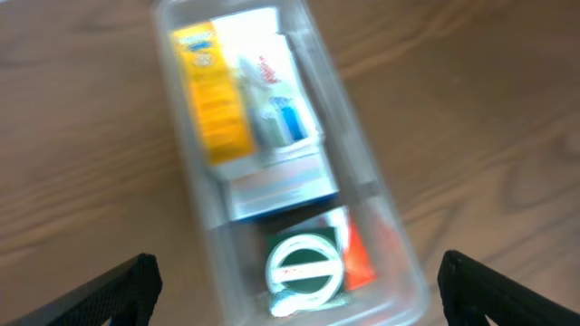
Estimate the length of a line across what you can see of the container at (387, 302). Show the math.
Real size ~ 19.8 cm
Opposite edges: (191, 188), (365, 140)
Size in the image = sqrt((365 - 191)**2 + (188 - 140)**2) = 180 px
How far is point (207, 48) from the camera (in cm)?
26.3
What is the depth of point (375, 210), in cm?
30.8
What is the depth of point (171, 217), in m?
0.303
